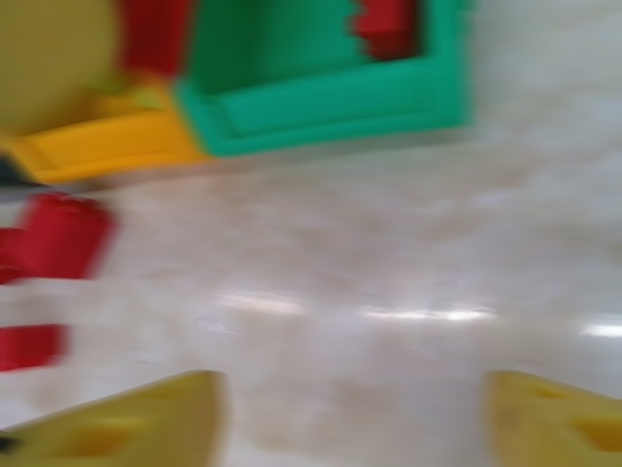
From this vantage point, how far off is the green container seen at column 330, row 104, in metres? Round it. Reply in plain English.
By my estimate, the green container seen at column 330, row 104 is 0.18 m from the camera.
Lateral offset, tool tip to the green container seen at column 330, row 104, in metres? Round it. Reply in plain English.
With respect to the gripper tips, the lateral displacement of the green container seen at column 330, row 104 is 0.01 m to the left.
